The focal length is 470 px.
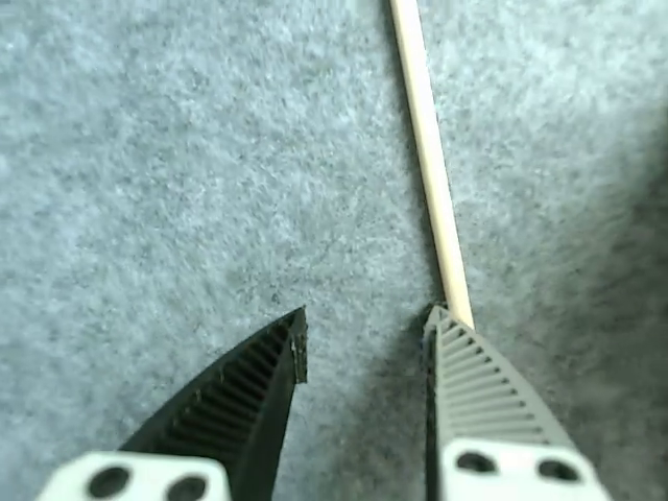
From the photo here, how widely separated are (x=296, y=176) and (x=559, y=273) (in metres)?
0.07

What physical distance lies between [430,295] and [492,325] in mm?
17

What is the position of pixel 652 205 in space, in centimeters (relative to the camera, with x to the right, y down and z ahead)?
(7.5, -1.1, 11.1)

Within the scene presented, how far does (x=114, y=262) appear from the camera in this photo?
0.393 feet

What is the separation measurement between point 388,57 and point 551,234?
0.06 metres

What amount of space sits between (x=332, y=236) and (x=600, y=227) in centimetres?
6.4

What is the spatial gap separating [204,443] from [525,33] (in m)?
0.11

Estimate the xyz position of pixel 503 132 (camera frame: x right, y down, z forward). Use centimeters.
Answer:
(3.9, -2.7, 10.9)

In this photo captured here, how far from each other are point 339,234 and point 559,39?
0.215 ft

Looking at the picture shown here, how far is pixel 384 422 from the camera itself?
0.410 feet

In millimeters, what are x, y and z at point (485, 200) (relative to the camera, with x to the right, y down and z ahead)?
(36, -12, 112)

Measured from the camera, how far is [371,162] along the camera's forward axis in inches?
4.41

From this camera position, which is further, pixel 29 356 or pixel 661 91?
pixel 29 356

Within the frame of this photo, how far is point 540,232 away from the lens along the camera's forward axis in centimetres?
11.3

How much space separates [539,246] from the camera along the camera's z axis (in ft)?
0.37

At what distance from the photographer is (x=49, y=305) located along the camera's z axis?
0.12m

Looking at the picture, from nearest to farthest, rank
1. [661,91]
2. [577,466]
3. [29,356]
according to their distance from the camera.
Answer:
[577,466] → [661,91] → [29,356]

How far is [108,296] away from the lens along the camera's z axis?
0.399ft

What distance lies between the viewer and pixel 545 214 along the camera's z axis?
11.2cm

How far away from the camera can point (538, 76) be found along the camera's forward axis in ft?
0.35

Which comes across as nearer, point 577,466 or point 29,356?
point 577,466

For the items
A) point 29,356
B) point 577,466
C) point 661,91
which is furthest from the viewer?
point 29,356

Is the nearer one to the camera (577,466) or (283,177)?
(577,466)
